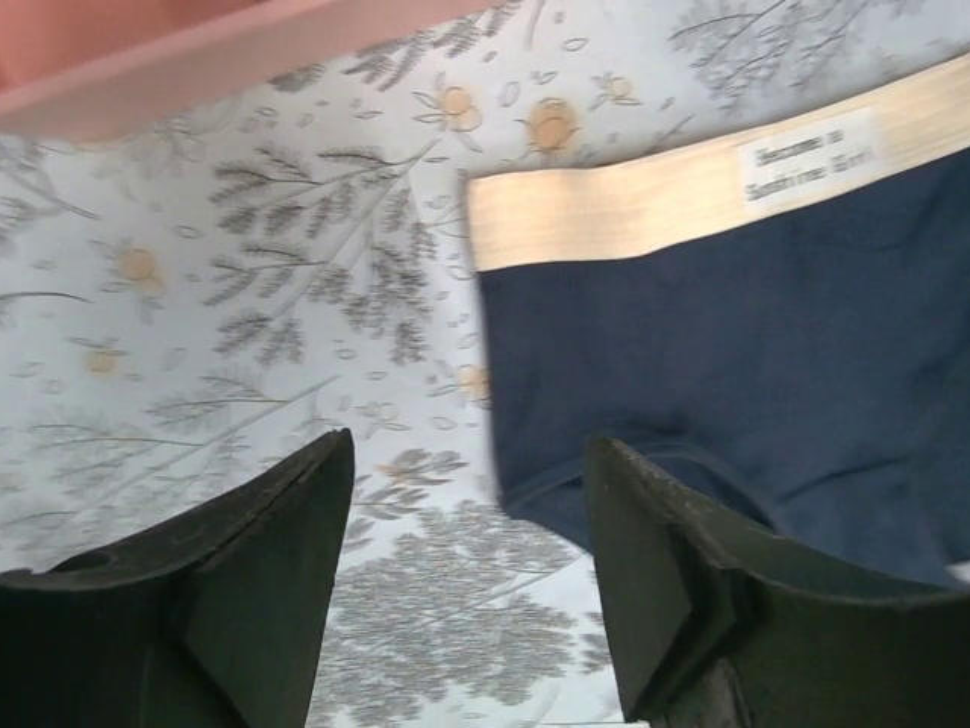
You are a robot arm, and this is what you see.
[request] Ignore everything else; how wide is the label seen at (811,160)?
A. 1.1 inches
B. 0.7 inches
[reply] A.
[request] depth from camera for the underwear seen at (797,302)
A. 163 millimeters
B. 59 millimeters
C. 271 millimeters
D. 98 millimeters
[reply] C.
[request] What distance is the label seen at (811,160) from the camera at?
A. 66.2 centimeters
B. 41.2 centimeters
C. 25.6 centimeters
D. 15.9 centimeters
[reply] C.
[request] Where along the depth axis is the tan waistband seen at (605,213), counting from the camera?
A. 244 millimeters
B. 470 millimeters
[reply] A.
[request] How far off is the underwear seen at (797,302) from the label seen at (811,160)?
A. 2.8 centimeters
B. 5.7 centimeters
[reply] B.
